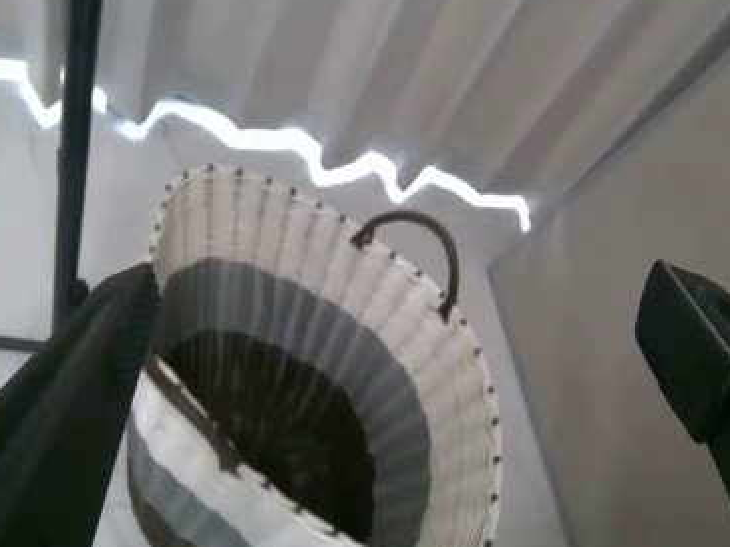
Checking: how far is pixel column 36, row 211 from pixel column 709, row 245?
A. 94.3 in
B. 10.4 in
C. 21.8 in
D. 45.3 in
D
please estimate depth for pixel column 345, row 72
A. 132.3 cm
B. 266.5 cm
A
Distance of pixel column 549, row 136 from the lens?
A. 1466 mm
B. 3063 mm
A
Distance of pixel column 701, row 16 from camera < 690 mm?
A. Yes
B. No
B
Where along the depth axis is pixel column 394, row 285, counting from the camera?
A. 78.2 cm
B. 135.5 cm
A
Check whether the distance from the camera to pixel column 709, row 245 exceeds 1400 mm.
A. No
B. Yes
A
